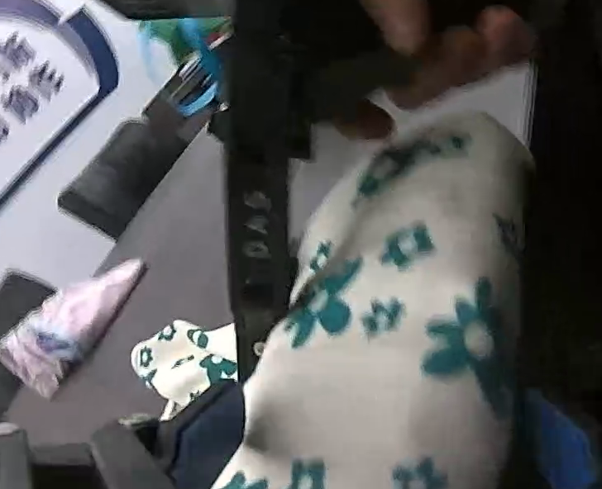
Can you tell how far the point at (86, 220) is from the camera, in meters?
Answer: 1.92 m
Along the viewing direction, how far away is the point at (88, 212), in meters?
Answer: 1.91 m
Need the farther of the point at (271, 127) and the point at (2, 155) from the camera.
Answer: the point at (2, 155)
